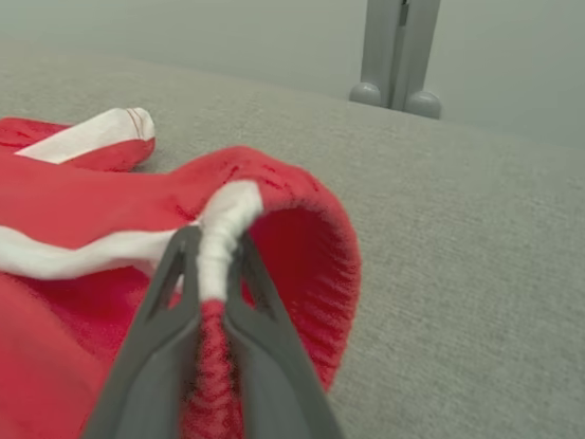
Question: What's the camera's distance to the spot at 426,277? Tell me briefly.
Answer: The camera is 9.7 in from the spot at 426,277.

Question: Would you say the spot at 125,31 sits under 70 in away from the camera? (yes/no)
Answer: yes

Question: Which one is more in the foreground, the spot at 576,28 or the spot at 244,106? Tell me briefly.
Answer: The closer one is the spot at 244,106.

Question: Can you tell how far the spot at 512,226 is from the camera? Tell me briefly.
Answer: About 10.9 in from the camera.

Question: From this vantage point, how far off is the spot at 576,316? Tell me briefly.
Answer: Looks like 9.3 in.

